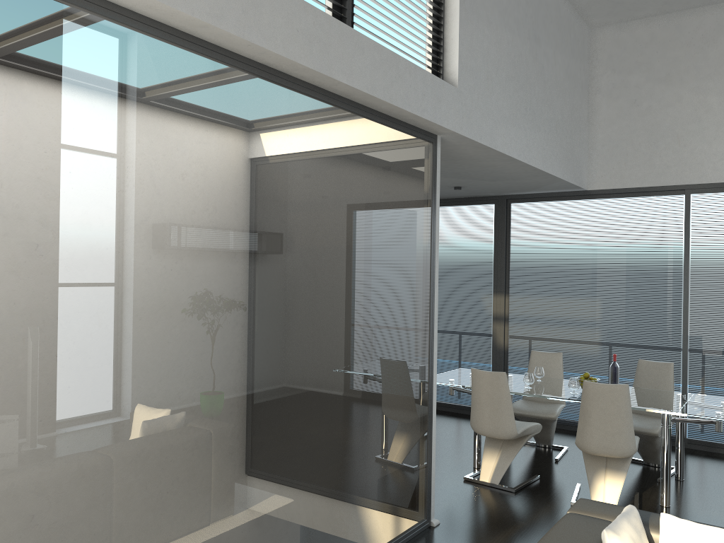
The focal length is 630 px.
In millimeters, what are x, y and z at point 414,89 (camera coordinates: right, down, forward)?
(316, -1093, 3764)

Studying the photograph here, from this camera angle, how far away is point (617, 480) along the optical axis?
475 centimetres

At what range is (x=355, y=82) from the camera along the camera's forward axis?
10.7 ft

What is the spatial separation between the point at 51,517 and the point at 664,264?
20.4 ft

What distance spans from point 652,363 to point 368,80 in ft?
13.5

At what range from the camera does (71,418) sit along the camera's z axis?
2154 millimetres

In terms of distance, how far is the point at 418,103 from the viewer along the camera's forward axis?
3802 mm

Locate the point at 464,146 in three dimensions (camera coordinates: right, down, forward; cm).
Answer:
(76, -94, 469)

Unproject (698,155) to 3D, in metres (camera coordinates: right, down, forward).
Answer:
(3.43, -1.18, 6.38)

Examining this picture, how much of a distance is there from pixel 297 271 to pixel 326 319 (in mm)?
355

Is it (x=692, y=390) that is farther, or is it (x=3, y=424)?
(x=692, y=390)

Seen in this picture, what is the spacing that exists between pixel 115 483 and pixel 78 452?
0.21 metres

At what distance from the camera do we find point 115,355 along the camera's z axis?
229cm

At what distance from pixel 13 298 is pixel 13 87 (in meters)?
0.67

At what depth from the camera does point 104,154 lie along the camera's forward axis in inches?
88.2

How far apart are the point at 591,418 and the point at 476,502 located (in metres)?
1.08

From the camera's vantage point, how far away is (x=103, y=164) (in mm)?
2238

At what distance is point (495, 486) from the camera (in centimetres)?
512

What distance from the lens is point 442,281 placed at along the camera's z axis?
8.00 m

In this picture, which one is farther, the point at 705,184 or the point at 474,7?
the point at 705,184

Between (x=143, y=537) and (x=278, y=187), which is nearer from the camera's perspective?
(x=143, y=537)

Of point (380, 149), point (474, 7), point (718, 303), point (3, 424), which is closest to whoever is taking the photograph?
point (3, 424)

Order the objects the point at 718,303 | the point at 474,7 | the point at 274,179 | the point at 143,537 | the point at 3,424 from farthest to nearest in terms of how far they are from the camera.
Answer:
the point at 718,303 → the point at 474,7 → the point at 274,179 → the point at 143,537 → the point at 3,424
